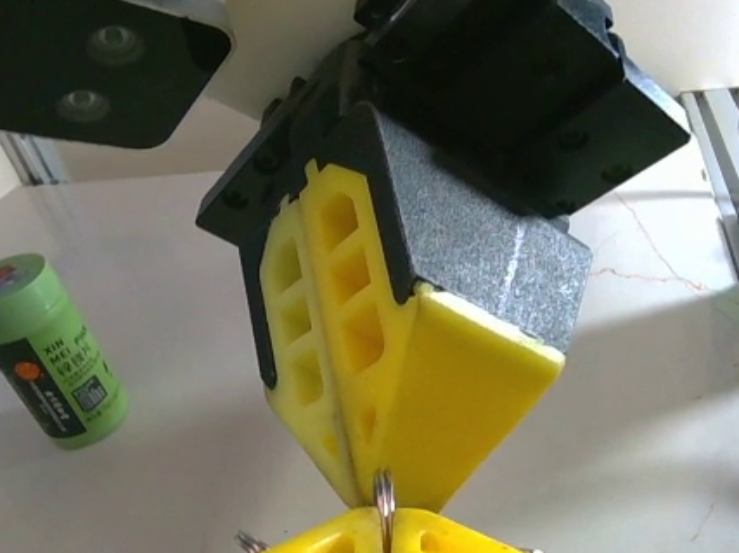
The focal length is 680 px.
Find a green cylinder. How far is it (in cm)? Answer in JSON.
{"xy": [14, 303], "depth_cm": 34.0}
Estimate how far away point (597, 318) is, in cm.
39.7
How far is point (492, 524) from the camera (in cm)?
30.3
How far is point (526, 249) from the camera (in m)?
0.128
